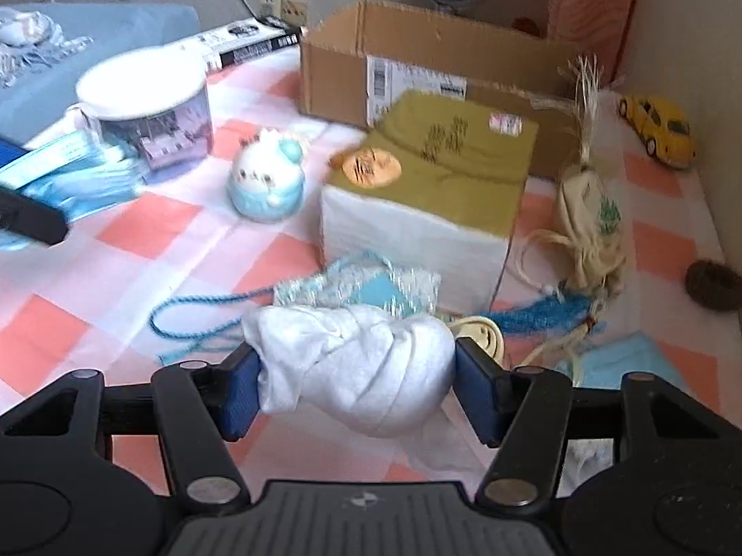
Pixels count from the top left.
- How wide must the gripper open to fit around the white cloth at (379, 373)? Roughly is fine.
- The real-world width of the white cloth at (379, 373) is close to 3 centimetres.
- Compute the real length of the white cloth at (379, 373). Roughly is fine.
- Physically, the white cloth at (379, 373) is about 5 centimetres in length.
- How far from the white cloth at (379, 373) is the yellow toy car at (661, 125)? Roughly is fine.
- The real-world distance between the yellow toy car at (661, 125) and the white cloth at (379, 373) is approximately 41 centimetres.
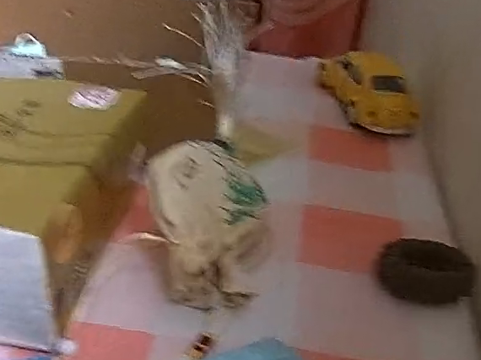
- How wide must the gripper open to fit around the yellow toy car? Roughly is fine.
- The real-world width of the yellow toy car is close to 5 centimetres.
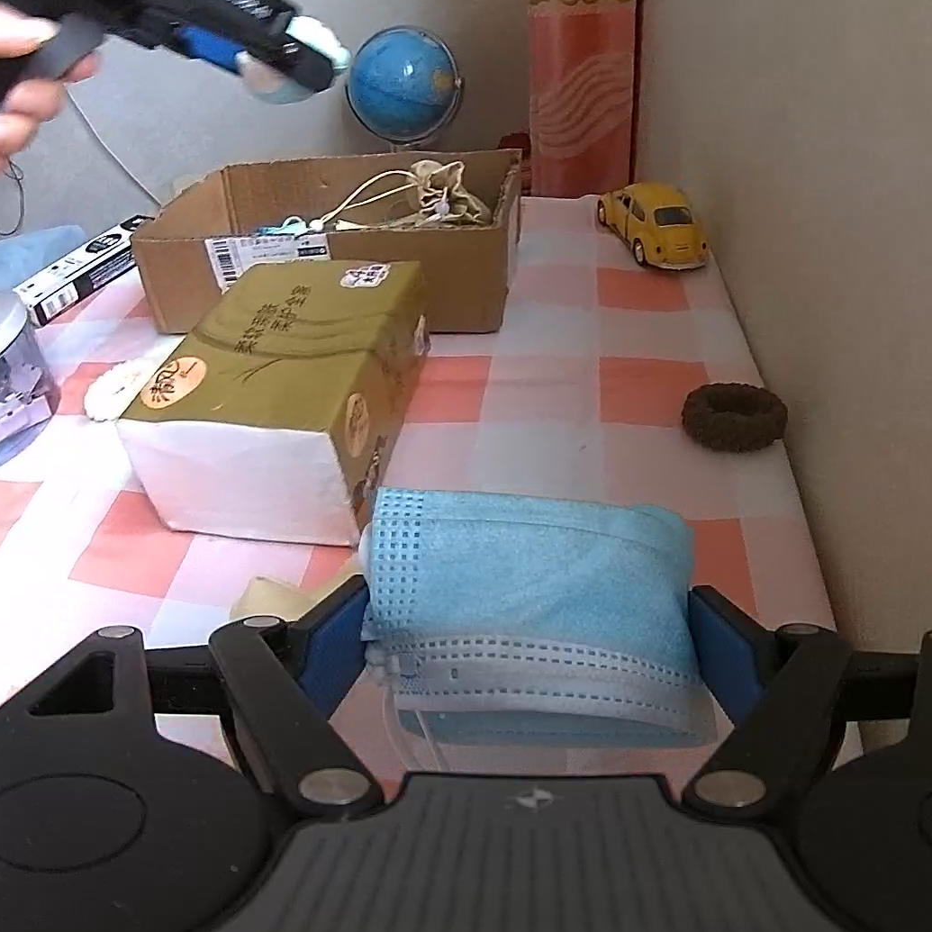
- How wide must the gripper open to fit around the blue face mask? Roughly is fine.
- The real-world width of the blue face mask is close to 6 centimetres.
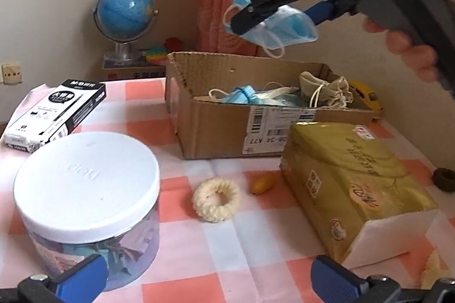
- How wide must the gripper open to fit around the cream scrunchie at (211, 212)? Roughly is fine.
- The real-world width of the cream scrunchie at (211, 212) is close to 4 centimetres.
